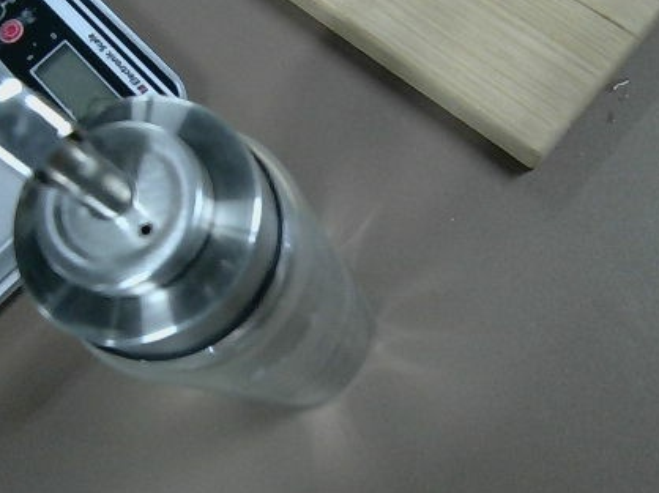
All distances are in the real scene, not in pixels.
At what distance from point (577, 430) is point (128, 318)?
0.198 metres

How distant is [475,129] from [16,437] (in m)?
0.231

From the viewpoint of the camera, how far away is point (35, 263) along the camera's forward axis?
0.455 feet

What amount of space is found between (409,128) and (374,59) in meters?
0.036

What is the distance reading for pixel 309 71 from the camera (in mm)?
324

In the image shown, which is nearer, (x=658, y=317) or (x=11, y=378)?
(x=658, y=317)

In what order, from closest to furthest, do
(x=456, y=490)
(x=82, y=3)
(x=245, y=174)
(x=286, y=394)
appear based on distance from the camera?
(x=245, y=174), (x=286, y=394), (x=456, y=490), (x=82, y=3)

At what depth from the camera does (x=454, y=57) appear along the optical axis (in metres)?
0.298

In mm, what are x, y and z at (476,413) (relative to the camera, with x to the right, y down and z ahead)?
(56, 64, 282)

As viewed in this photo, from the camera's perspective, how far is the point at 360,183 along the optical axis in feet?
1.014

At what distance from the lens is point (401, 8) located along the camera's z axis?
12.06 inches

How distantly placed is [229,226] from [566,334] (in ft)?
0.615

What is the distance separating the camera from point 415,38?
30.2 centimetres

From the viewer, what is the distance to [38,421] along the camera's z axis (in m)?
0.306

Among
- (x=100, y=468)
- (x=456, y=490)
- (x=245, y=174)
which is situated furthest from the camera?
(x=100, y=468)

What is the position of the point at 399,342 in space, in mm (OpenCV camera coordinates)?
(28, 38, 292)

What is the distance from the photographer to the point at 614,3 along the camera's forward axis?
292 millimetres

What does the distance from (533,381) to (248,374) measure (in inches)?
5.67

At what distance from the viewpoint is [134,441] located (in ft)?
0.980

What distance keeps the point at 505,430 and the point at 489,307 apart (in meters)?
0.047

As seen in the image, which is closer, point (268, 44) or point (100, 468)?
point (100, 468)

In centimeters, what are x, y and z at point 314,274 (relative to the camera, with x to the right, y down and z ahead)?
(-0.4, 0.7, 17.8)

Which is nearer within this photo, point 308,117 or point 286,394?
point 286,394
